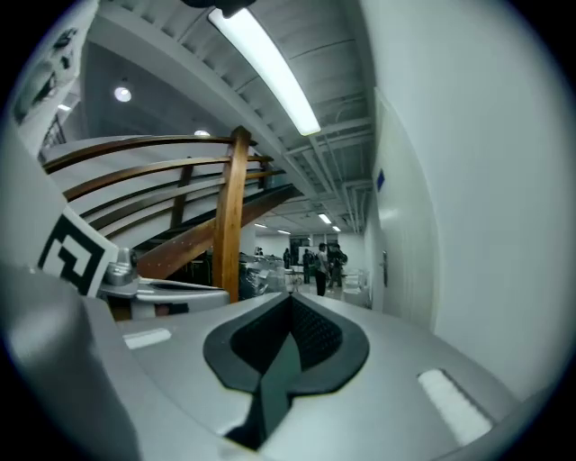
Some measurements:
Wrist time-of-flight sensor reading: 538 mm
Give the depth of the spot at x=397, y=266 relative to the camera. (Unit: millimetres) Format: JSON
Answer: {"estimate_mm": 794}
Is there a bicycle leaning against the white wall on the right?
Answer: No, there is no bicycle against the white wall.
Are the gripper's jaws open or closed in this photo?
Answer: Closed
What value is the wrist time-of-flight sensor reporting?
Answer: The wrist time-of-flight sensor is reporting 538 mm.
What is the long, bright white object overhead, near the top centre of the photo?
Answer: A ceiling light
